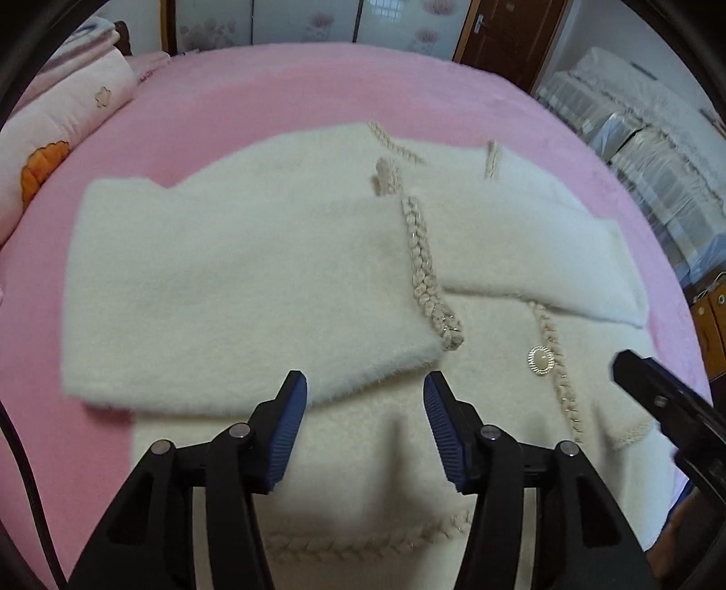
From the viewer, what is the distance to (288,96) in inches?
14.61

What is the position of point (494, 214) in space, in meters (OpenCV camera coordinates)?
(0.136, -0.094, 0.249)

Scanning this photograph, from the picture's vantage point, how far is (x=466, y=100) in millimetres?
506

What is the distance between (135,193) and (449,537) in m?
0.339

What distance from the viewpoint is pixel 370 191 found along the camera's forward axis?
0.767 ft

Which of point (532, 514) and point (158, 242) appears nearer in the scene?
point (532, 514)

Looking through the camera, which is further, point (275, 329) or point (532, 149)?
point (532, 149)

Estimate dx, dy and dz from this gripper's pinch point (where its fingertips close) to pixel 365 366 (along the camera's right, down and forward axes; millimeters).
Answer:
(3, -3, 19)

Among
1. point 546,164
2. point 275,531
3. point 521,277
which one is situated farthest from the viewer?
point 546,164

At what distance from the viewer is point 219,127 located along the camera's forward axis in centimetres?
29.7

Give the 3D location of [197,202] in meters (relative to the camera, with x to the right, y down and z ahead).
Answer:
(-0.143, -0.092, 0.201)

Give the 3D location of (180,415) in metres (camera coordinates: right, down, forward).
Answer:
(-0.100, 0.060, 0.123)

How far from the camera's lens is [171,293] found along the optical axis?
150 mm

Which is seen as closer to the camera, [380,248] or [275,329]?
[275,329]

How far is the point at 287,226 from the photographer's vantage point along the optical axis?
7.88 inches

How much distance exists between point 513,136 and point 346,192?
0.451 m

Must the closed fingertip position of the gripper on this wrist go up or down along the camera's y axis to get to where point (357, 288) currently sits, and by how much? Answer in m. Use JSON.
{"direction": "up", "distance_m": 0.047}

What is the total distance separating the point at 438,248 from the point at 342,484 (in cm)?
17.8

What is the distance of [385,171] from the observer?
0.821 ft

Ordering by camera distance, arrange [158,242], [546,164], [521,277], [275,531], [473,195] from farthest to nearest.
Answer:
[546,164] → [473,195] → [521,277] → [158,242] → [275,531]

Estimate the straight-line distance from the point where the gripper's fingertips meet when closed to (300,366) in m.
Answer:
0.037

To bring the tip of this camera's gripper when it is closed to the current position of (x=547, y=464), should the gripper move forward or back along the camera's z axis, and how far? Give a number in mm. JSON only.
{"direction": "back", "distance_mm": 70}

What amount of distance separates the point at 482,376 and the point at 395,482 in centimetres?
8.5

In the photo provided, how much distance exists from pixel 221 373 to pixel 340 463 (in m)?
0.081

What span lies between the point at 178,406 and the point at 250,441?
87 millimetres

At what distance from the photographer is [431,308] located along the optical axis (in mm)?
167

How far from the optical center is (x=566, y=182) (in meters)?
0.365
